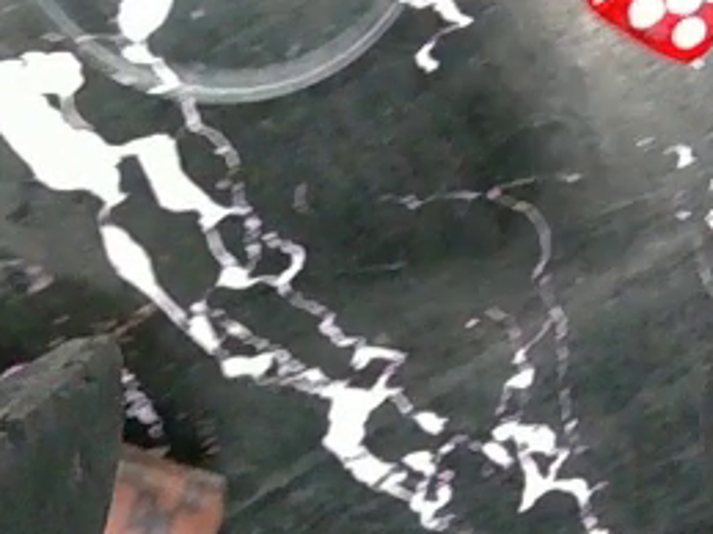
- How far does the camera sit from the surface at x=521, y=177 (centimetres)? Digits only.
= 19.6
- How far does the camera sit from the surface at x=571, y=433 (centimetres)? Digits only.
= 21.9
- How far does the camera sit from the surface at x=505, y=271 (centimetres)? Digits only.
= 20.4
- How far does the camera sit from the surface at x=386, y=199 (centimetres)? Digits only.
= 19.7
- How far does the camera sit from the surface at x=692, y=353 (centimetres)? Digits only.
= 21.2
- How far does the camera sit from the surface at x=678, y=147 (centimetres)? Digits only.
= 19.5
